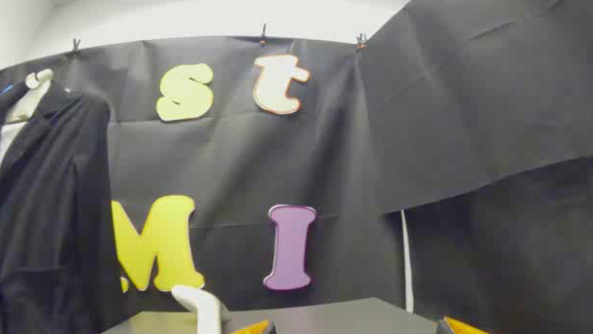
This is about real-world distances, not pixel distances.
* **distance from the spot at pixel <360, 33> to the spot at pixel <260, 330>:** 1.478 meters
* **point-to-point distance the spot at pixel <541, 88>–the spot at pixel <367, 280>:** 0.835 meters
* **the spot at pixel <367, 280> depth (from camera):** 0.951 meters
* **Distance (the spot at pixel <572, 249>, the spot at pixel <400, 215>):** 0.652 meters
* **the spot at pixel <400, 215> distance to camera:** 1.018 meters
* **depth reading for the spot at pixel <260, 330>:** 0.129 meters
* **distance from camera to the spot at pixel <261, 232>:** 0.964 meters
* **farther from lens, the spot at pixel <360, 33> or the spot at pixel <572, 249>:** the spot at pixel <360, 33>
